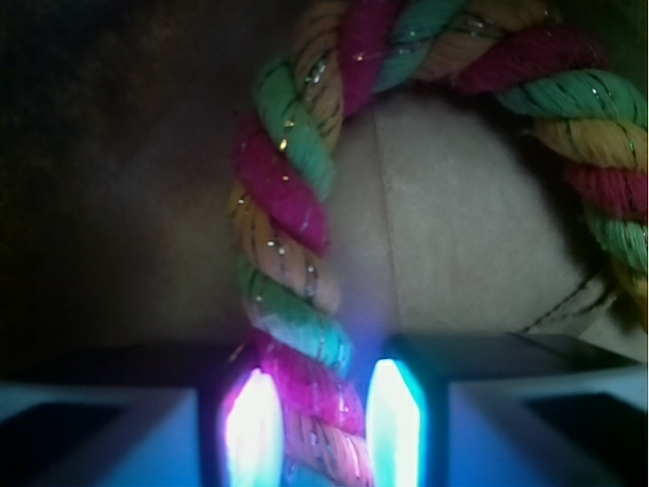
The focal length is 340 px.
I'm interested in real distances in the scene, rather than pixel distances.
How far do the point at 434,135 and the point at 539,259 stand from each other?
32 mm

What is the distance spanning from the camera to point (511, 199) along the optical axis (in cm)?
6.3

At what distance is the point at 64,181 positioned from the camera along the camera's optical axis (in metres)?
0.07

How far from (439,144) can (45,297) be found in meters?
0.09

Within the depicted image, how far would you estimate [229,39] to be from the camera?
0.208 feet

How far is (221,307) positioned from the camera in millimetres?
64

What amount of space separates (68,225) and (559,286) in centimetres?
9.9

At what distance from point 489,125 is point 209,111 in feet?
0.18

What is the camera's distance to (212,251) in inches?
2.54

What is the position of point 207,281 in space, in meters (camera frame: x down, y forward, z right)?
(0.006, 0.064, -0.020)

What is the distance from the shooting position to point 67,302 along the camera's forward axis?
6.5 centimetres

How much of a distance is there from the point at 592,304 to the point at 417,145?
4.7 cm

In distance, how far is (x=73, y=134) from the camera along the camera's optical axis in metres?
0.07

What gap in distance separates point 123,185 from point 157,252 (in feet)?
0.05

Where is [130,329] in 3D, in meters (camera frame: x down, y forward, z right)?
(0.016, 0.065, -0.035)

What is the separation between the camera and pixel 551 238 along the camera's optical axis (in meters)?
0.06

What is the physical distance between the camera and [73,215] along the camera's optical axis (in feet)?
0.21

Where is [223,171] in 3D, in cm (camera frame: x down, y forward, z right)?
(-1.5, 6.4, -1.6)
